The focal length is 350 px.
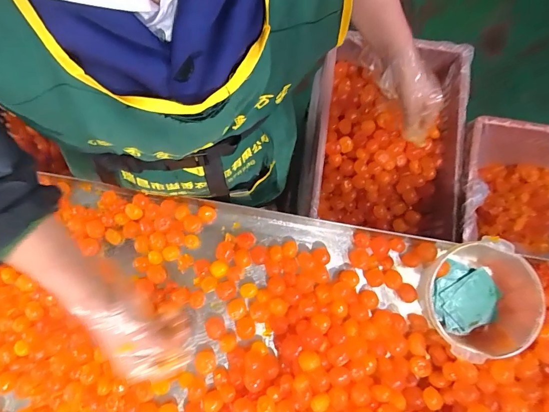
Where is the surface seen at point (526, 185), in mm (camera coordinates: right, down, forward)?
(593, -49, 868)

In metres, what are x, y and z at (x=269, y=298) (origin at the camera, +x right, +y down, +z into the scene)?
(-0.009, 0.147, 0.554)

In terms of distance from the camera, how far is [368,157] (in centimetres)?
75.6

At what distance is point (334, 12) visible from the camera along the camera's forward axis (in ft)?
0.970

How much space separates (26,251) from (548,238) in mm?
1009

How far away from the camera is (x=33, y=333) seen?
52.0cm

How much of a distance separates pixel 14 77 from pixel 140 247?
38.4 centimetres

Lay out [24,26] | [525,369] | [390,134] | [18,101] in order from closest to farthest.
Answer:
[24,26] < [18,101] < [525,369] < [390,134]

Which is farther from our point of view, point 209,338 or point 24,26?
point 209,338

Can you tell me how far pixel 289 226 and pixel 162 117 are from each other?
37.1 centimetres

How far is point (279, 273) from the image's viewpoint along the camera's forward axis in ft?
1.822

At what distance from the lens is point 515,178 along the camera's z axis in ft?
2.923

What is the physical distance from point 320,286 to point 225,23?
0.423 metres

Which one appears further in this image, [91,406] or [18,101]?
[91,406]

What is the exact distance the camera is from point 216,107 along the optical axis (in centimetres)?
25.9

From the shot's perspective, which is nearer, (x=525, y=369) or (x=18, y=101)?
(x=18, y=101)

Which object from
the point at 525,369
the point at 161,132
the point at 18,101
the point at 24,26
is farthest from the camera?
the point at 525,369

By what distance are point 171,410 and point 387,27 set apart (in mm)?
651

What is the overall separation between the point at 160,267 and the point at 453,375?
18.25 inches

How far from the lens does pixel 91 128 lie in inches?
10.74

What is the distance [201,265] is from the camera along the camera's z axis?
56.2 cm

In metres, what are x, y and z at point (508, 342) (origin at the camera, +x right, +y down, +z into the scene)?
(0.325, 0.191, 0.511)

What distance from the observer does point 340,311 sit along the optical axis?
55.8 cm
